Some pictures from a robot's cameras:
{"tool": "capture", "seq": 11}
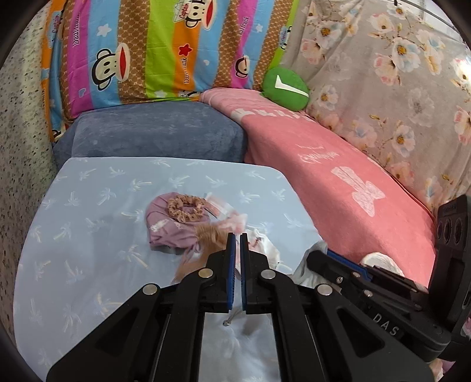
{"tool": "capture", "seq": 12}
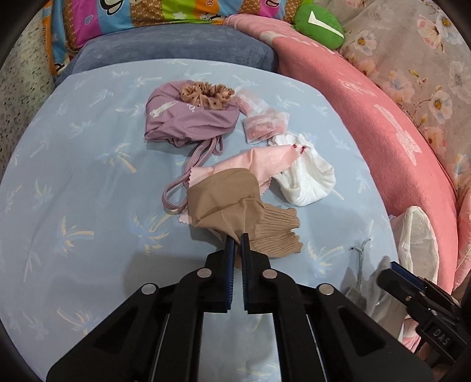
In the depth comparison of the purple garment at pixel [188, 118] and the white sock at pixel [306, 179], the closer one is the purple garment.
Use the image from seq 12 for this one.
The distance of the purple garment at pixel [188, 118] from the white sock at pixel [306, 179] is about 0.14 meters.
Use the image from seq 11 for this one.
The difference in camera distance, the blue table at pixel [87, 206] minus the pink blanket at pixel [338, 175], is -0.28 meters.
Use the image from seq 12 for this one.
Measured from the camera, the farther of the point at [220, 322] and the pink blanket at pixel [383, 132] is the pink blanket at pixel [383, 132].
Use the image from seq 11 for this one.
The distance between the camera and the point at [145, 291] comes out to 0.06 meters.
